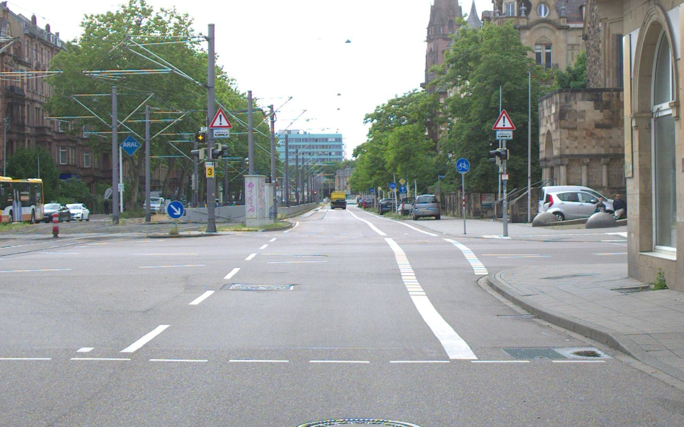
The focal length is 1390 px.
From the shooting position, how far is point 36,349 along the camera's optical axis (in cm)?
1327

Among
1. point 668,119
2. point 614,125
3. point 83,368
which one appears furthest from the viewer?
point 614,125

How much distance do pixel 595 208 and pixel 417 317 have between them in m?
47.5

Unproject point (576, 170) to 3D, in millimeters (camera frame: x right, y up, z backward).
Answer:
(12166, 2248, -71962)

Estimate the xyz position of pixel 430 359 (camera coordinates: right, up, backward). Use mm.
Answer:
(807, -1320, -12586)

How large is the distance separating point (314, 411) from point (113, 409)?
4.50 ft

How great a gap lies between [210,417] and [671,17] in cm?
1239

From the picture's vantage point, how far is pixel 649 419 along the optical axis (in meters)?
9.10

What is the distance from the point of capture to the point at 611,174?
72189 mm

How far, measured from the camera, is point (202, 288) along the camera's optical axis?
72.9 ft

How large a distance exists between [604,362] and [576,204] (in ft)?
172

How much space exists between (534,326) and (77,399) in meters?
7.64

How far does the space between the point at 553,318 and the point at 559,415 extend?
8.73m

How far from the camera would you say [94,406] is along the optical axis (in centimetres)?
955

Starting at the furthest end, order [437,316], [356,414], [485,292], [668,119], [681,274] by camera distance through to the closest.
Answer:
[485,292]
[668,119]
[681,274]
[437,316]
[356,414]

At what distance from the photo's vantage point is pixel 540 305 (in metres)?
19.0

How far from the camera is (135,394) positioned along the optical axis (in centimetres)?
1013

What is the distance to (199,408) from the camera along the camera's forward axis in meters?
9.61

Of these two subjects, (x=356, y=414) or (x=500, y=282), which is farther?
(x=500, y=282)

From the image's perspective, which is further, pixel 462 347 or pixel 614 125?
pixel 614 125

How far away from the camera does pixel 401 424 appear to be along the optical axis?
29.2 feet

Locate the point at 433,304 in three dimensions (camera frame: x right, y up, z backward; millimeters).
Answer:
(1317, -1304, -19954)
